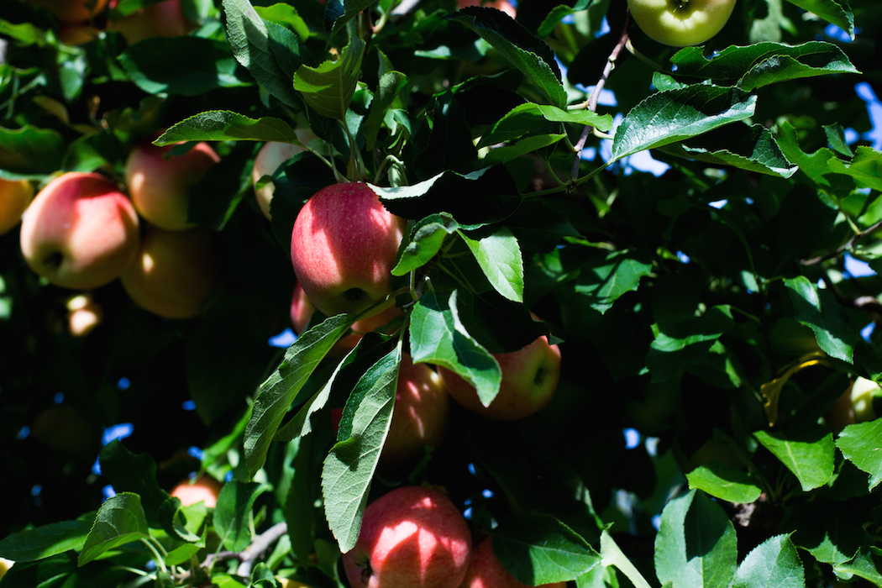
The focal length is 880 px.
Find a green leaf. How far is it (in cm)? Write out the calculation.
Position in the image: (359, 449)
Endpoints: (339, 548), (398, 345)
Apparent size = sqrt((398 - 339)^2 + (548 - 345)^2) = 211 px
Actual size ≈ 11.4 cm
Depth = focal length * actual size / apparent size = 880 * 11.4 / 211 = 47.5 cm
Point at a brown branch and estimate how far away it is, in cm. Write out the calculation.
Position in the image: (597, 93)
Endpoints: (570, 175), (629, 13)
Apparent size = sqrt((629 - 570)^2 + (175 - 13)^2) = 172 px
Actual size ≈ 10.6 cm
Depth = focal length * actual size / apparent size = 880 * 10.6 / 172 = 54.2 cm
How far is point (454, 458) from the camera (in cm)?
64.0
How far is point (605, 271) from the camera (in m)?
0.63
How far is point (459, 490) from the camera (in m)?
0.63
